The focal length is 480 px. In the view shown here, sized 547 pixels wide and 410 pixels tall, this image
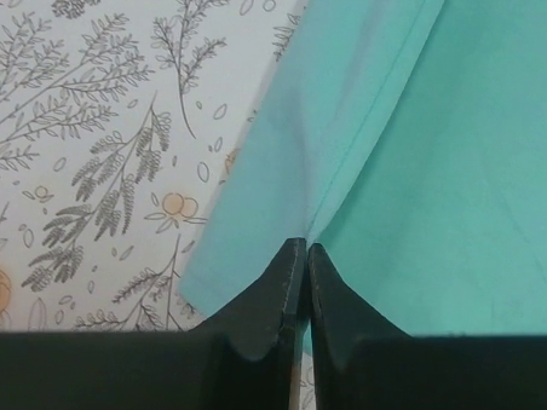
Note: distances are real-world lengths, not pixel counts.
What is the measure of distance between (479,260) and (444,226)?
0.023 meters

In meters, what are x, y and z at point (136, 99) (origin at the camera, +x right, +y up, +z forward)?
(-0.068, 0.053, 0.240)

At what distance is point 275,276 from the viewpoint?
0.110 m

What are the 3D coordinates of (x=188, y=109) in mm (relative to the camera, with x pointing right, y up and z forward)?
(-42, 47, 237)

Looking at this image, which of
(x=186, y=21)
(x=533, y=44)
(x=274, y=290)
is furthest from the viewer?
(x=186, y=21)

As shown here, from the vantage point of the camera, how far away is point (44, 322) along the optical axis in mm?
241

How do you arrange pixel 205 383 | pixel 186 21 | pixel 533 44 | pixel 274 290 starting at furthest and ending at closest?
pixel 186 21, pixel 533 44, pixel 274 290, pixel 205 383

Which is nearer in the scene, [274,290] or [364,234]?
[274,290]

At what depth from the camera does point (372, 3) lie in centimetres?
21.9

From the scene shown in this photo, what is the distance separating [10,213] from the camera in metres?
0.245

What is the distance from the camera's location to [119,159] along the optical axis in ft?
0.788

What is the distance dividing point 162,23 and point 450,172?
0.160 metres

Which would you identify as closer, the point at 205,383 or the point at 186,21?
the point at 205,383

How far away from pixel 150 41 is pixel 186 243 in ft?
0.338

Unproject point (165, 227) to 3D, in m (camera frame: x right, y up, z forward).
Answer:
(-0.052, -0.011, 0.236)

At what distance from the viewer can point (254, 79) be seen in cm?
23.4

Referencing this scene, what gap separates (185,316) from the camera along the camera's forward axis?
233 millimetres

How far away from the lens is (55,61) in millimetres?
246

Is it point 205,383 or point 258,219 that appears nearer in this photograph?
point 205,383

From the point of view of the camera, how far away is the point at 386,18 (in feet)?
0.702

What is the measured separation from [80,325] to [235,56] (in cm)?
15.2

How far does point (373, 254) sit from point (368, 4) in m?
0.119
